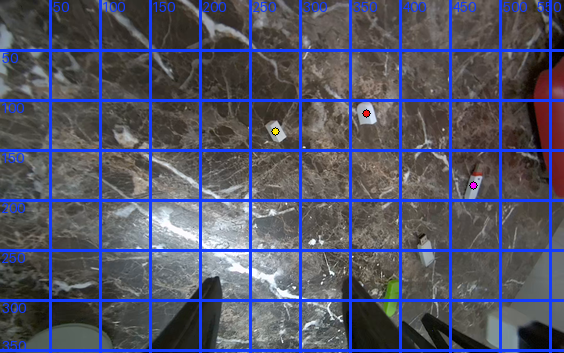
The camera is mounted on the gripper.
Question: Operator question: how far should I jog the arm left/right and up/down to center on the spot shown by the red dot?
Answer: 3.5 inches to the right and 2.0 inches up

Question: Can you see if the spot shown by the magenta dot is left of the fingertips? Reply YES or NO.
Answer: NO

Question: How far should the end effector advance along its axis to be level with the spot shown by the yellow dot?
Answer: about 4.1 inches

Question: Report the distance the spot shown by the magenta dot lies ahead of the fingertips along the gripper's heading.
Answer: about 7.8 inches

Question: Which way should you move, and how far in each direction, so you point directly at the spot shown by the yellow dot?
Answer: 0.1 inches to the left and 1.7 inches up

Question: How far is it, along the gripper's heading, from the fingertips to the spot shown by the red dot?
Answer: about 5.6 inches

